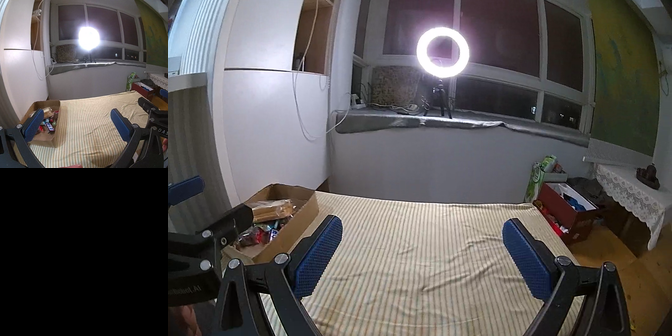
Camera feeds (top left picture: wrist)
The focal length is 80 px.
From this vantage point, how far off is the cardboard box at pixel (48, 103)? 40.8 cm
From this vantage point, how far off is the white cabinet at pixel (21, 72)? 35.8 cm
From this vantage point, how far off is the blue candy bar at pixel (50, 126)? 27.6 cm
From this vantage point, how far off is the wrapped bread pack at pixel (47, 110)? 30.9 cm
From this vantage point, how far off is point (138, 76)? 107.0 cm
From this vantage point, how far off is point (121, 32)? 150.3 cm
